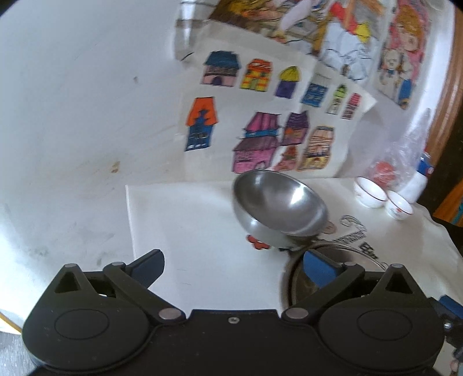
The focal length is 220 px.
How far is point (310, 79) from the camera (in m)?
0.287
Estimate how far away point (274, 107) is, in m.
0.303
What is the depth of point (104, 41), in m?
0.159
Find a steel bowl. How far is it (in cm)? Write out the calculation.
Location: (281, 208)
Edges: (232, 184), (320, 233)
Span in the image = √((320 − 232)² + (233 − 184)²) = 101 px
Physical span ≈ 11.7 cm
Depth = focal length × physical span ÷ span in the image = 220 × 11.7 ÷ 101 = 25.5 cm
